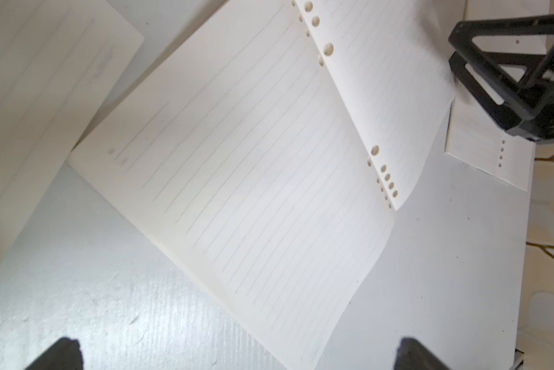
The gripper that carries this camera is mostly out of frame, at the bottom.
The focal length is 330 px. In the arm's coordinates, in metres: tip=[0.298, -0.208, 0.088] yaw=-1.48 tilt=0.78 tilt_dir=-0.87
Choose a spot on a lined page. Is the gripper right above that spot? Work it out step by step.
Lined page: pixel (225, 156)
Going straight down, the gripper lands at: (138, 276)
Error right in the image ~ 0.047 m
Error up in the image ~ 0.051 m
Image right, in the arm's axes = (cos(yaw), sin(yaw)) = (cos(-1.48), sin(-1.48)) = (0.091, -0.996)
Image up, in the arm's axes = (-sin(yaw), cos(yaw)) = (0.996, 0.091)
Move = error right * image right + error up * image up = 0.047 * (0.091, -0.996) + 0.051 * (0.996, 0.091) = (0.055, -0.042) m
New position = tip + move = (0.298, -0.208) + (0.055, -0.042) = (0.353, -0.250) m
Distance to move = sqrt(0.055**2 + (-0.042)**2) = 0.069 m
Lined up (within 0.02 m)? 0.069 >= 0.02, so no
